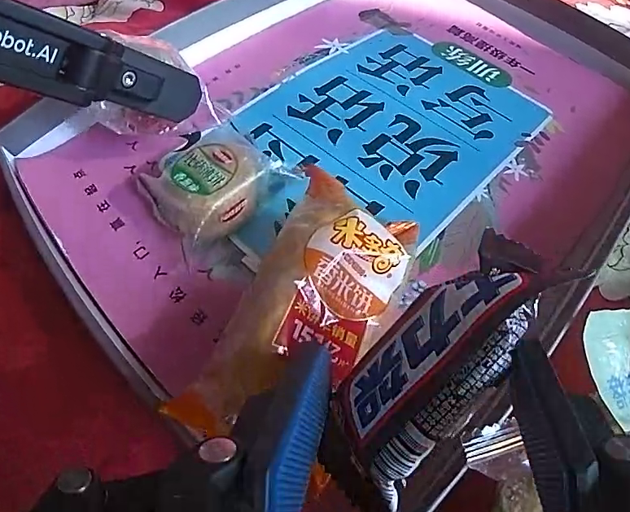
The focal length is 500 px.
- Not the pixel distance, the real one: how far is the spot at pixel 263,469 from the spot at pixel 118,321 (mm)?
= 113
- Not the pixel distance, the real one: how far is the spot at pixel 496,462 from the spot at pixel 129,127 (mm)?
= 184
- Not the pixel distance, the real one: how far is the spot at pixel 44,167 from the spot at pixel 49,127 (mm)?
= 19
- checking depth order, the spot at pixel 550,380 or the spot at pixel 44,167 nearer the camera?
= spot at pixel 550,380
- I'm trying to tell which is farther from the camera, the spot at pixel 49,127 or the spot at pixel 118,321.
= spot at pixel 49,127
